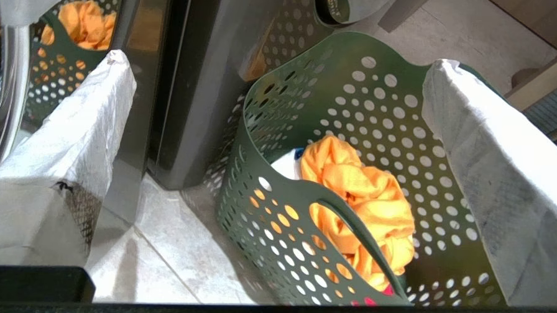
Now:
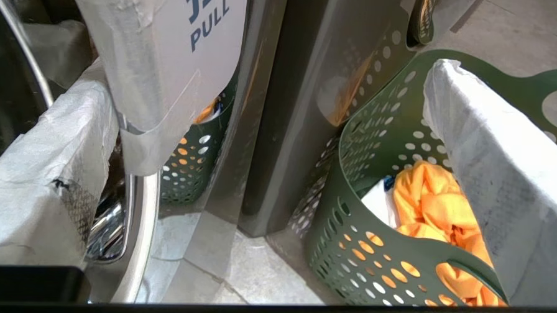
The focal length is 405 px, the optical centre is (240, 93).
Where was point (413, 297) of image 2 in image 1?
[291, 235]
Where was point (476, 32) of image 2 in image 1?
[407, 35]
